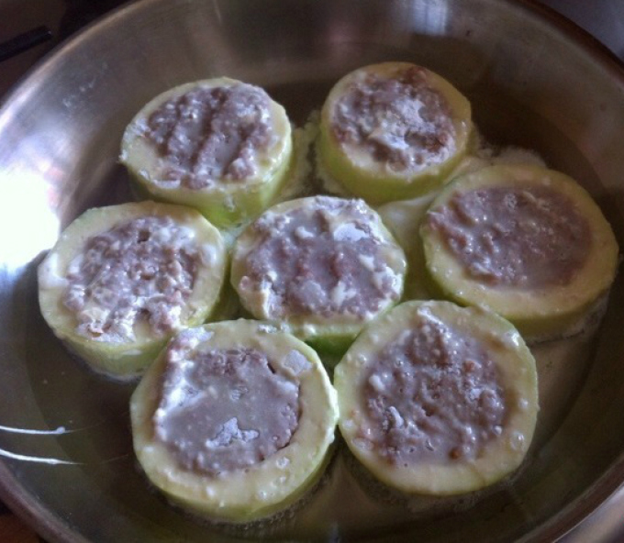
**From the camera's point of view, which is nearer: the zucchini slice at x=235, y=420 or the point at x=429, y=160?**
The zucchini slice at x=235, y=420.

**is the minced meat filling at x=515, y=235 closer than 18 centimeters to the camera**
No.

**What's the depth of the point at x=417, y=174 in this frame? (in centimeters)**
Approx. 37.4 centimeters.

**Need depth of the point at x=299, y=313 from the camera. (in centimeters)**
Approx. 34.5 centimeters.

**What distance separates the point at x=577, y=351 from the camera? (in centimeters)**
Approx. 36.2 centimeters.

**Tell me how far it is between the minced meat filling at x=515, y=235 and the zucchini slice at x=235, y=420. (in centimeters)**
Approx. 11.6 centimeters.

